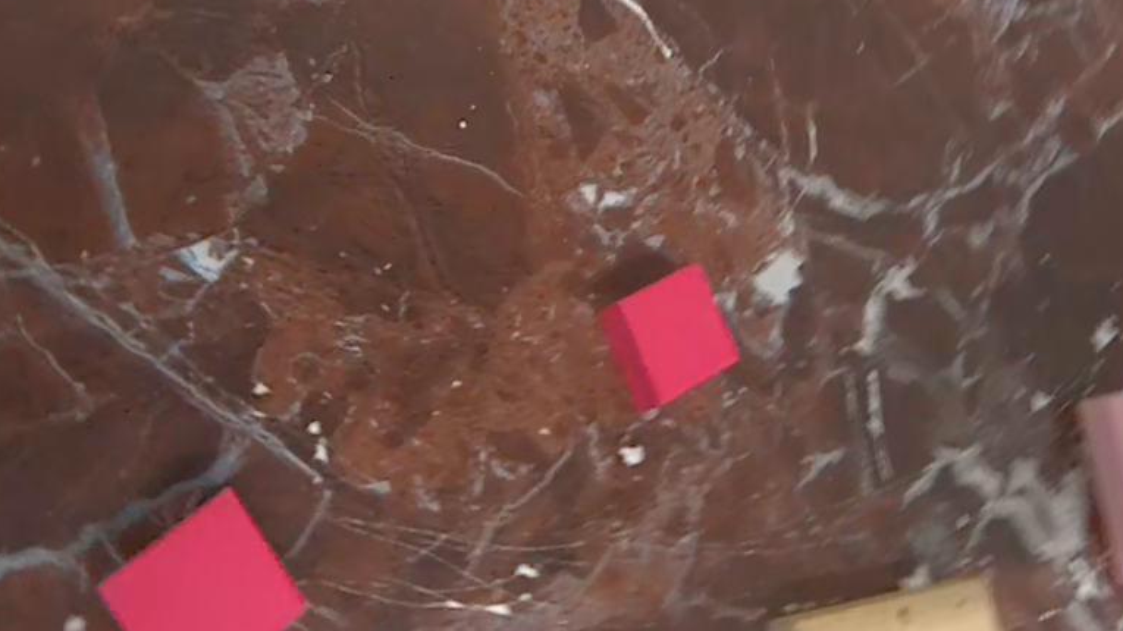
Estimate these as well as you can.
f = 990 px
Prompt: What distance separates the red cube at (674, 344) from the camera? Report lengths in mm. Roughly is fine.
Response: Approximately 283 mm.

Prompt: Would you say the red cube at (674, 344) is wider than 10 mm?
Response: Yes.

